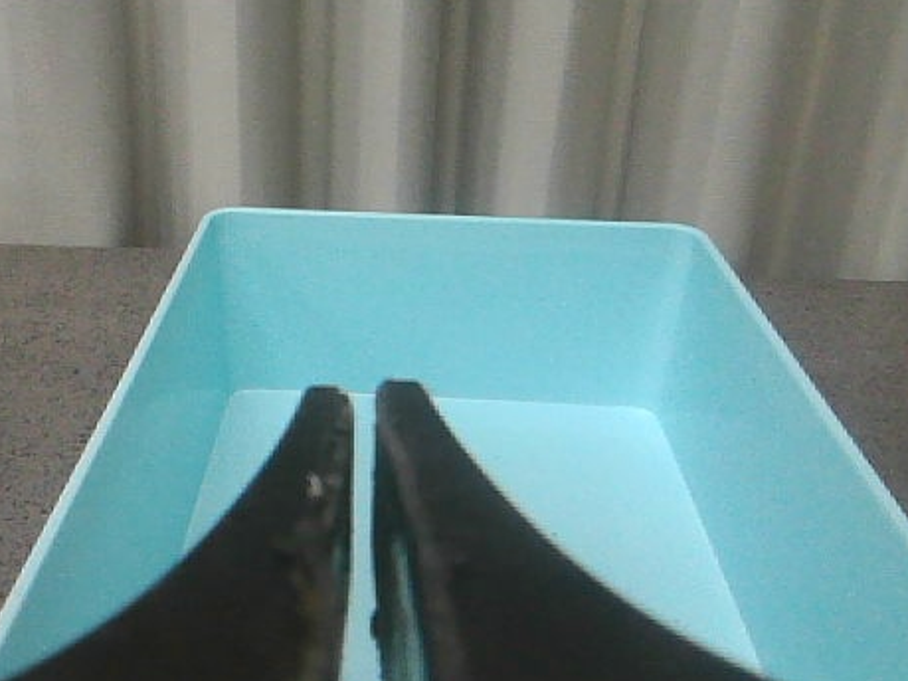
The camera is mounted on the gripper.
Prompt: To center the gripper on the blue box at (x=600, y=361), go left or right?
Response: Right.

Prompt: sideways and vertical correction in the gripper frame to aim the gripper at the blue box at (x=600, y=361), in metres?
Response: Right: 0.125 m, down: 0.164 m.

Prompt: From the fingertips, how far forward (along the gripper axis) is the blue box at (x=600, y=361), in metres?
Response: 0.336 m.

